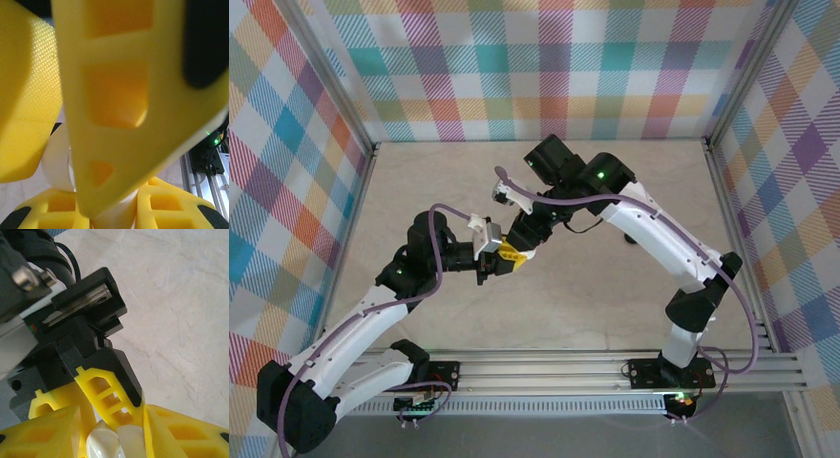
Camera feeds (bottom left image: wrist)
L/R offset to the case at (128, 441) from the tips? Report lengths in cm. Answer: It's 0.9 cm to the right.
